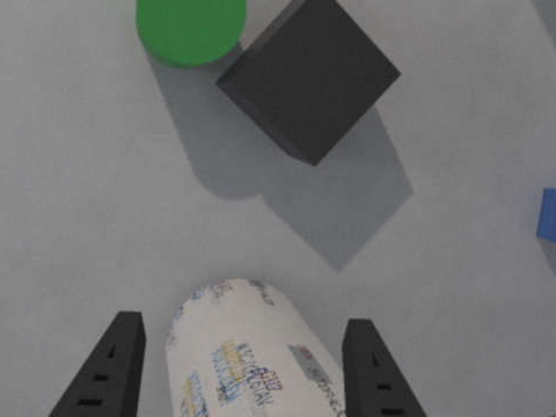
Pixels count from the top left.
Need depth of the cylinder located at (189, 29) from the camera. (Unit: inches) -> 6.9
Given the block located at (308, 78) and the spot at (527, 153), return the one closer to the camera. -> block located at (308, 78)
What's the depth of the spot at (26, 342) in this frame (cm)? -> 21.7
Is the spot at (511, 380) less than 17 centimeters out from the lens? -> no
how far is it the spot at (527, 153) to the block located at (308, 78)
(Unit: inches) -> 4.4
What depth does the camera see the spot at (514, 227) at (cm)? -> 25.5
